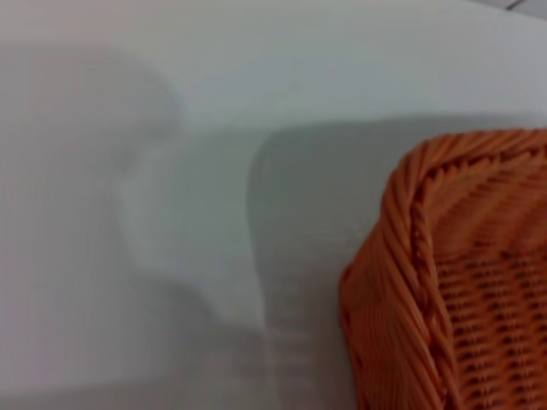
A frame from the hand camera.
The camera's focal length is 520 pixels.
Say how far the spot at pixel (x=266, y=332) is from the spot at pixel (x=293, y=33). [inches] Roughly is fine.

~7 in

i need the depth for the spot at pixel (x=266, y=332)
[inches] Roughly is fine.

~10 in

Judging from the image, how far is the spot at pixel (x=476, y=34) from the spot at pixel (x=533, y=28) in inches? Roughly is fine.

~2 in

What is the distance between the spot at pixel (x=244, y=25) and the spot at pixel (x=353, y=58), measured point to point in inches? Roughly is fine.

~3 in

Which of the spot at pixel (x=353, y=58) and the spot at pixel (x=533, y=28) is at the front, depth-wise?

the spot at pixel (x=353, y=58)

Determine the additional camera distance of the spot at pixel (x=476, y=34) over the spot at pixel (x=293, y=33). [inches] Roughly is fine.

~2 in

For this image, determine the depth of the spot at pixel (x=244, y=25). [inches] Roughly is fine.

~11 in

